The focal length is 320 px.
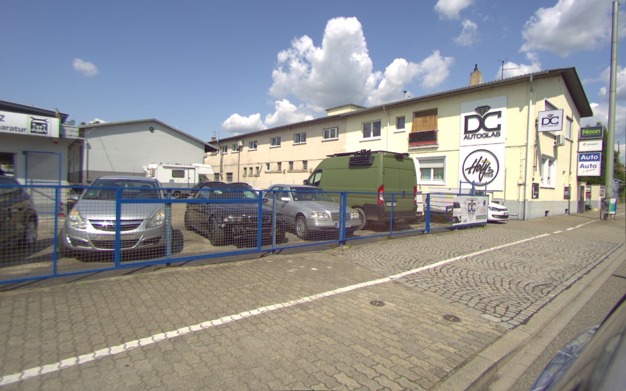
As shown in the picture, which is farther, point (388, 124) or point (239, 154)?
point (239, 154)

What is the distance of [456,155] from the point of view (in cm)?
1971

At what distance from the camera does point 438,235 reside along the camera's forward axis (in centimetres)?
999

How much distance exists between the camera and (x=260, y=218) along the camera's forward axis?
239 inches

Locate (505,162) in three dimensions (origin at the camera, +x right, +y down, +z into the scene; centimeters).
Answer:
(1071, -151, 1761)

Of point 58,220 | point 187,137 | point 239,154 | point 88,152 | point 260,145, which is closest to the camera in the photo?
point 58,220

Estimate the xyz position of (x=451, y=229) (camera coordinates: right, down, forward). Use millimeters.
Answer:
(4979, 1289, 11329)

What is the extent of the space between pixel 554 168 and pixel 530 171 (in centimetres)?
452

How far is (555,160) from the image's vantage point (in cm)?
1956

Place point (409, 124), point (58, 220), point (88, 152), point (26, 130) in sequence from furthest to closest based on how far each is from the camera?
1. point (88, 152)
2. point (409, 124)
3. point (26, 130)
4. point (58, 220)

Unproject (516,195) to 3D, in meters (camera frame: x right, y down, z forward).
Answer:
(11.08, 0.20, 17.25)

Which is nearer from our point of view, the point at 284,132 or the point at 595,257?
the point at 595,257

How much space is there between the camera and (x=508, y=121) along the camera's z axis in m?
17.6

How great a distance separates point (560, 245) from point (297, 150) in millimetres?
24530

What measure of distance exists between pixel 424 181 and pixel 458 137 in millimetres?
3397

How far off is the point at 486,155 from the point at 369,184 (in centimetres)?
1146

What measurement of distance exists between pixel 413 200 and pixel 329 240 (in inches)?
172

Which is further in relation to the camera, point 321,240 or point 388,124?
point 388,124

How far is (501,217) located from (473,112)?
7.14 metres

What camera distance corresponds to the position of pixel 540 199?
17.4m

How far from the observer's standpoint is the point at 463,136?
19379 mm

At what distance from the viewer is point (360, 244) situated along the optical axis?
799 cm

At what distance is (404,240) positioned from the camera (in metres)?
8.71
